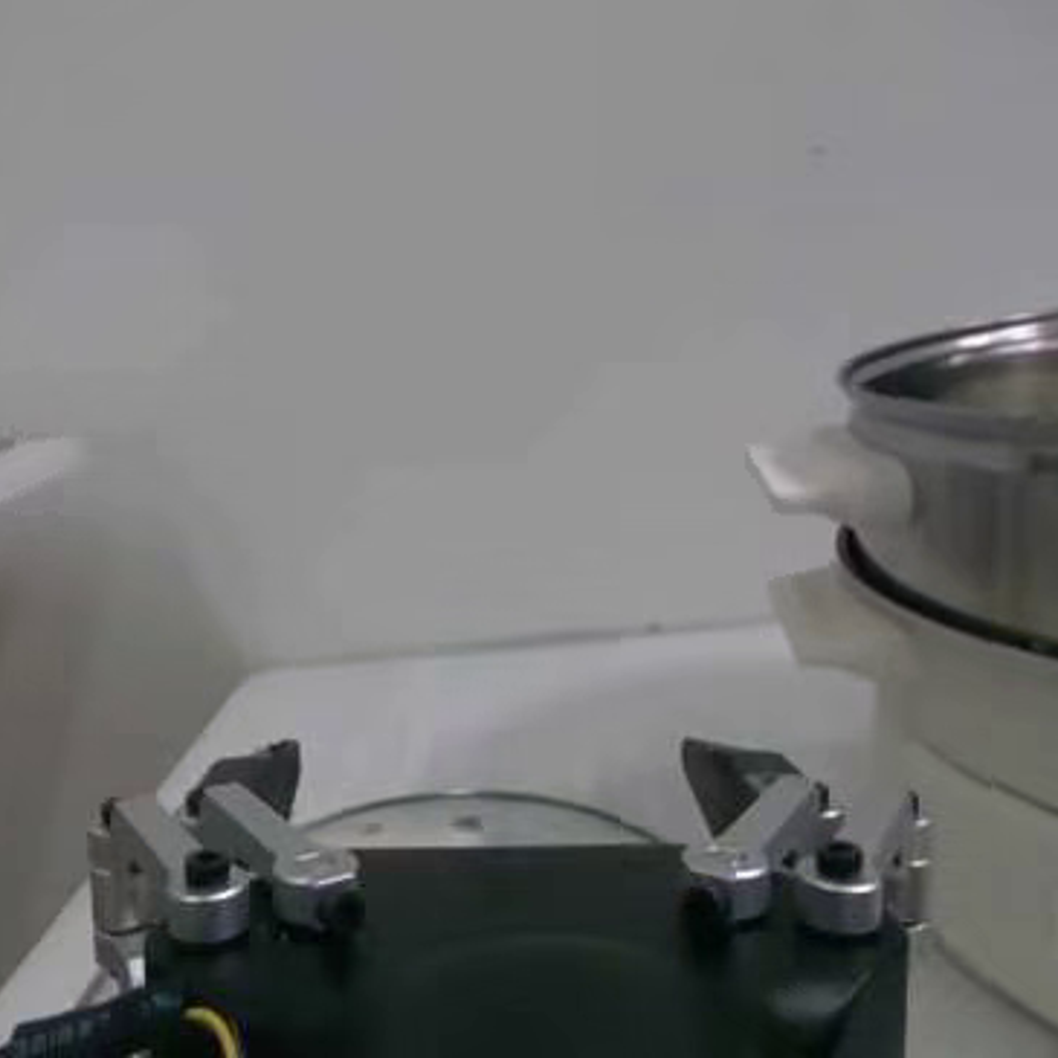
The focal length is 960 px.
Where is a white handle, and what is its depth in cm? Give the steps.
Location: (830, 479)
Opposite edges: (757, 476), (908, 476)
Size in pixels = 908 − 757 = 151 px
Real size ≈ 5.1 cm
Distance = focal length × real size / size in pixels = 960 × 5.1 / 151 = 32.4 cm
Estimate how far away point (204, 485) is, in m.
0.73
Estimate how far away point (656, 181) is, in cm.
62.9
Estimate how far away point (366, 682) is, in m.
0.71
